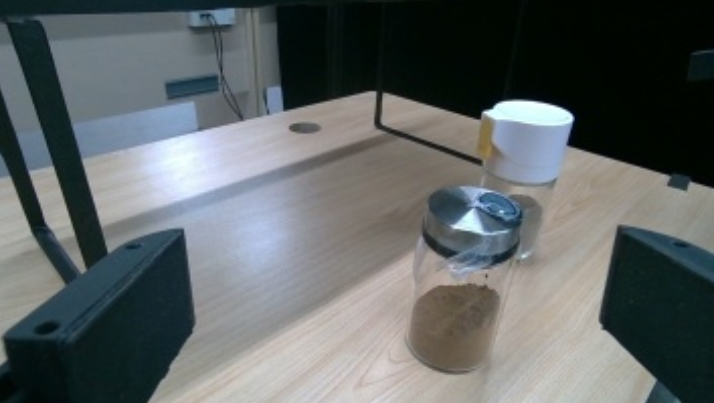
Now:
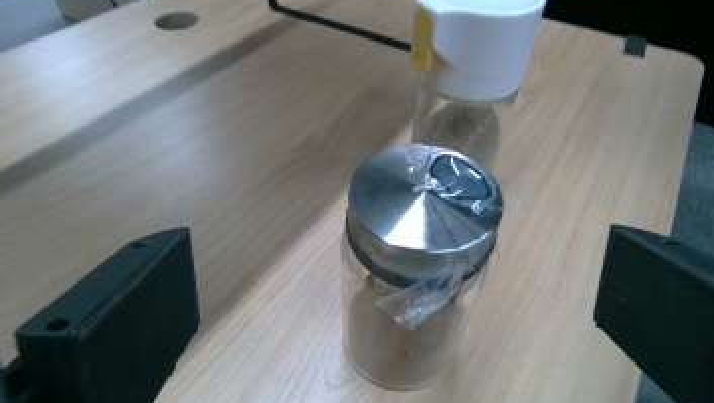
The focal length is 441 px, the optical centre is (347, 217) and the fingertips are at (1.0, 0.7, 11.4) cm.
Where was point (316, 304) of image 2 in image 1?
[388, 311]
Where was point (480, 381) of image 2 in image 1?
[508, 379]
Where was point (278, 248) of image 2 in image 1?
[362, 273]
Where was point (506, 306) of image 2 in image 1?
[536, 337]
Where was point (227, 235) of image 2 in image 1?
[322, 261]
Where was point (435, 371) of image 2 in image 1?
[474, 360]
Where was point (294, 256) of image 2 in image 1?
[374, 280]
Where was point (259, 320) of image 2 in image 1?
[345, 314]
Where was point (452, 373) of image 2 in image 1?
[486, 370]
